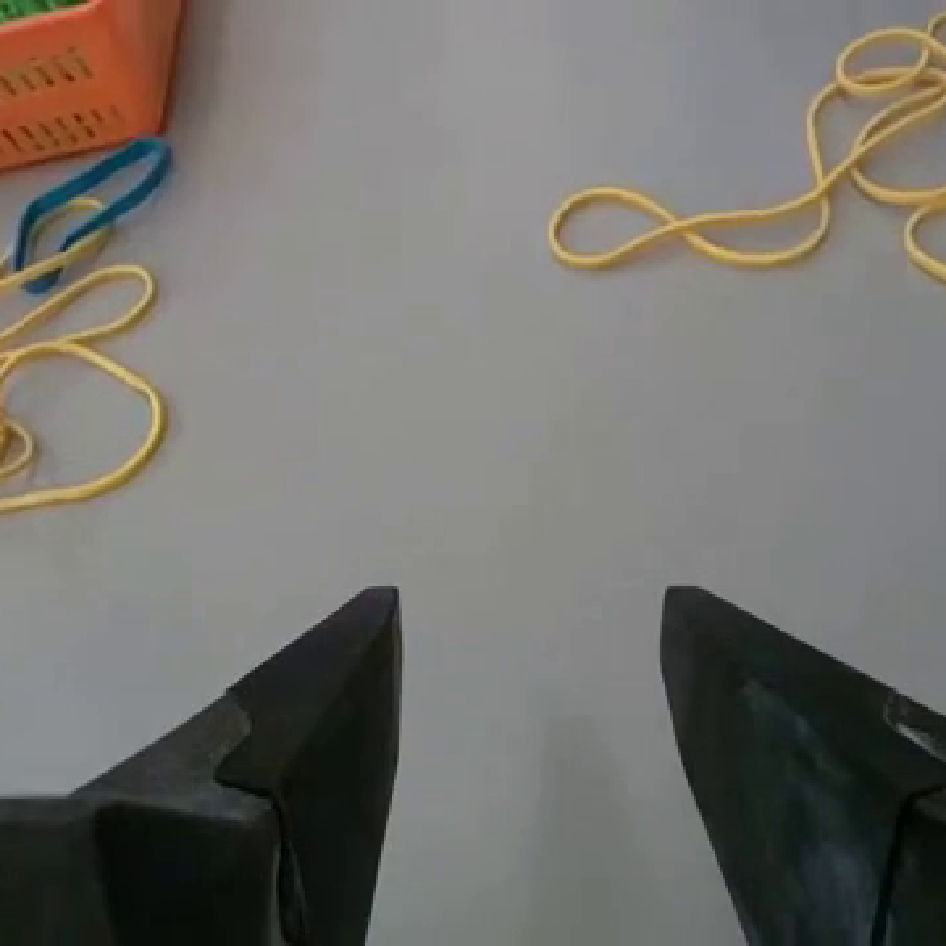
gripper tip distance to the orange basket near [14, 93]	28.9 centimeters
